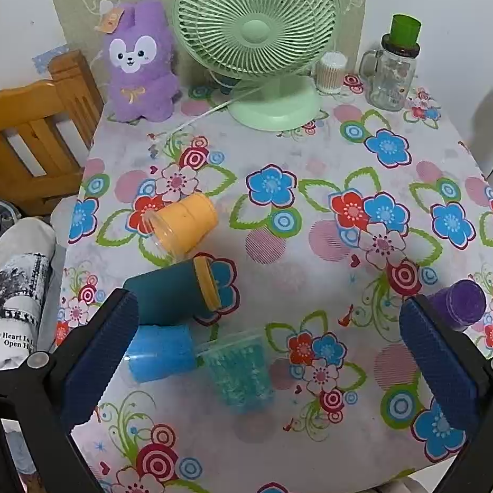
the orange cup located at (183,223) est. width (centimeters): 6
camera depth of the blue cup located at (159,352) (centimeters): 29
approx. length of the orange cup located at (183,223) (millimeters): 89
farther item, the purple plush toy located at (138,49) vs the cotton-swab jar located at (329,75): cotton-swab jar
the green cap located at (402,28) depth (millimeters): 465
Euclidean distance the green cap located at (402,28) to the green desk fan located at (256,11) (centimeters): 28
